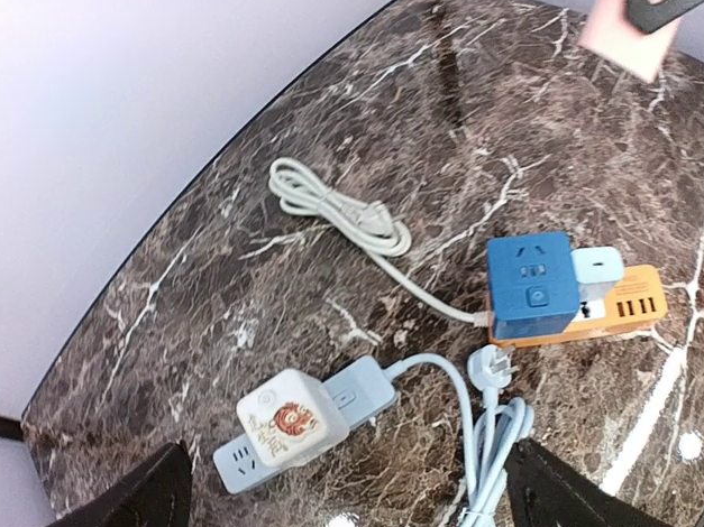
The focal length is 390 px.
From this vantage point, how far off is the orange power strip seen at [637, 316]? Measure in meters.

About 0.251 meters from the camera.

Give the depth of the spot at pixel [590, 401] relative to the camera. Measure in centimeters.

Depth: 26.2 centimeters.

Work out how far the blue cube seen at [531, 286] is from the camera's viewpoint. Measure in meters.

Estimated at 0.231 meters.

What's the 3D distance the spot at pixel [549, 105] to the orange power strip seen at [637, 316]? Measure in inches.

Just about 11.0 inches.

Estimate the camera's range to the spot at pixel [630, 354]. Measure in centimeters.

It's 26.6 centimeters away.

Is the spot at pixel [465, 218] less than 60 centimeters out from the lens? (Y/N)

Y.

